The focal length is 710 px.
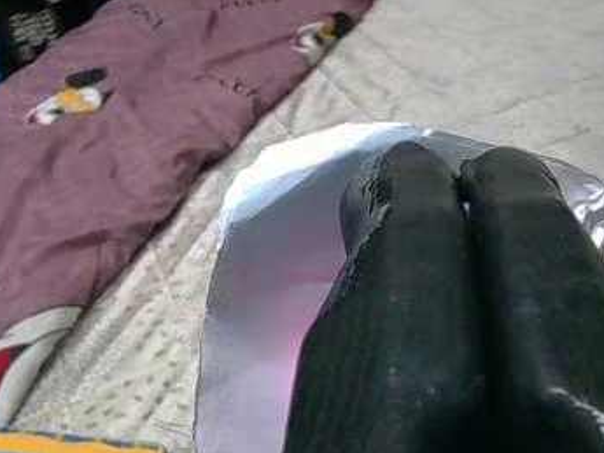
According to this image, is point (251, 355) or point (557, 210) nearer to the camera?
point (557, 210)

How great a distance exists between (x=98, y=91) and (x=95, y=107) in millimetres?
41

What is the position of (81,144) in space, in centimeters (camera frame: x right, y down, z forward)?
(-24.7, -9.5, 84.3)

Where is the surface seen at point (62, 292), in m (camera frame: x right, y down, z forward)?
(-0.201, 0.054, 0.650)

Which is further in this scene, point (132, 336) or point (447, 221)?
point (132, 336)

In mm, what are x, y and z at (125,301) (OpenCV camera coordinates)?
(-153, 64, 665)

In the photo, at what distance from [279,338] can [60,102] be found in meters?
0.906

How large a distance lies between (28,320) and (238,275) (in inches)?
21.92

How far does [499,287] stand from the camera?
6.6 cm

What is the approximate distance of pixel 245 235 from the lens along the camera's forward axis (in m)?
0.113

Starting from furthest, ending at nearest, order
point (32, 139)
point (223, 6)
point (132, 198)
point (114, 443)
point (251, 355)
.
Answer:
point (223, 6)
point (32, 139)
point (132, 198)
point (114, 443)
point (251, 355)

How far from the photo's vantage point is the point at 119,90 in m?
0.923

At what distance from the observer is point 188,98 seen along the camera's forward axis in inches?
33.99

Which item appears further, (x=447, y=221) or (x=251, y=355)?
(x=251, y=355)

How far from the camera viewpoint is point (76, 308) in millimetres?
650

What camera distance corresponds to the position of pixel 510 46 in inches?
35.77

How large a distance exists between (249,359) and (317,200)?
25mm

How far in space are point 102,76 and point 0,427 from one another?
53.4 cm

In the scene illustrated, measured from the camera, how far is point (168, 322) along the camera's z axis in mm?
635

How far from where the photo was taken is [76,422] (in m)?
0.576

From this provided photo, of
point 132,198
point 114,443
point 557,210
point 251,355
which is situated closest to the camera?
point 557,210

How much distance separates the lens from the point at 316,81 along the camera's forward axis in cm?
91.0

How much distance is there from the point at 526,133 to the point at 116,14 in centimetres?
66.9
